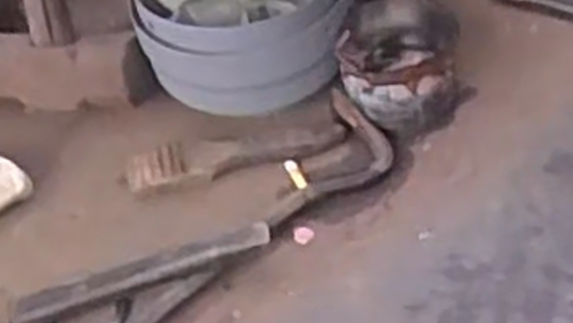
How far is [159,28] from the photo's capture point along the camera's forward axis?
0.883 m

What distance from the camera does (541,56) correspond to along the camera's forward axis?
0.945 metres

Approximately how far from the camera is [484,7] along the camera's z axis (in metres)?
1.000

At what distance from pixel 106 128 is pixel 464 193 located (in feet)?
1.062

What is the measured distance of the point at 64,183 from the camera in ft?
3.024

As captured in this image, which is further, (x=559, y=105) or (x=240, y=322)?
(x=559, y=105)

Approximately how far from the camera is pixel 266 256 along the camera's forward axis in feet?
2.754

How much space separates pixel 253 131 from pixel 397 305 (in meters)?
0.215

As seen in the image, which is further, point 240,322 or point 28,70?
point 28,70

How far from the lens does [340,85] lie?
0.912 metres

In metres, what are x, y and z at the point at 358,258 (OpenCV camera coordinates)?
(0.056, 0.076, 0.823)

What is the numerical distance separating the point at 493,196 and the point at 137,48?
330 millimetres

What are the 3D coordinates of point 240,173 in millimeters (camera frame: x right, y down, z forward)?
(-38, 10, 894)

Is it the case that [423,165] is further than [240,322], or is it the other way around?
[423,165]

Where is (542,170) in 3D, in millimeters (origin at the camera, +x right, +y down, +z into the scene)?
(209, 7, 846)

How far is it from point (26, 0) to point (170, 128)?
0.162 m

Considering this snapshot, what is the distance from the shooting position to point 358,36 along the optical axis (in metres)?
0.938

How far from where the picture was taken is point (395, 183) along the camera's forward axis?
878 mm

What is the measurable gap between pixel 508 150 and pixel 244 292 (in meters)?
0.252

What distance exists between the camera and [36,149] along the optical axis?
3.109 feet

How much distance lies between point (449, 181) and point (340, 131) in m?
0.104
